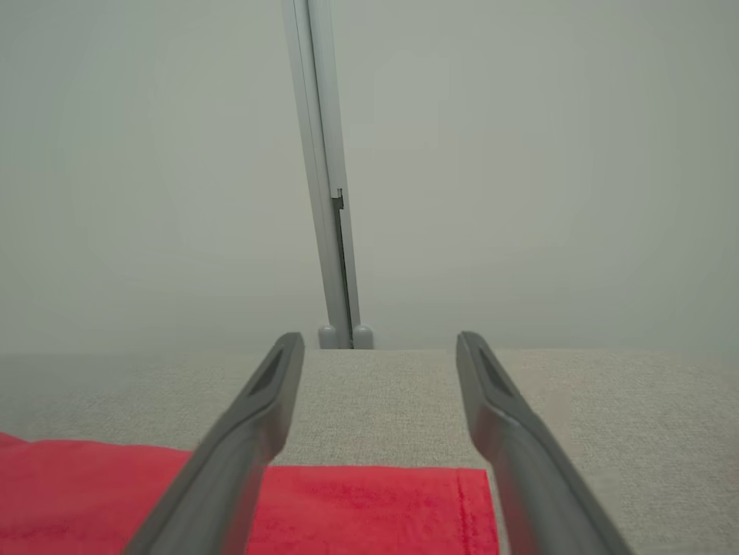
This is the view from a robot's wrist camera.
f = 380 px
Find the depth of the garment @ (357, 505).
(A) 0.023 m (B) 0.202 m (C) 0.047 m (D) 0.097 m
(B)

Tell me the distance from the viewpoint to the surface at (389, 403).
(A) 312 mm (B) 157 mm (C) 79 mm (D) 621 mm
(A)

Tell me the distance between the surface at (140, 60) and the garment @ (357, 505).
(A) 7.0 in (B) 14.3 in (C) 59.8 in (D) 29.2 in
(D)

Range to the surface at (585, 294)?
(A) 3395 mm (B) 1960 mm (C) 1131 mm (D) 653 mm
(D)

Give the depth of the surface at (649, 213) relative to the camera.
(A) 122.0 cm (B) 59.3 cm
(B)

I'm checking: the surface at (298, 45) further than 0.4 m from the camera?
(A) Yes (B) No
(A)

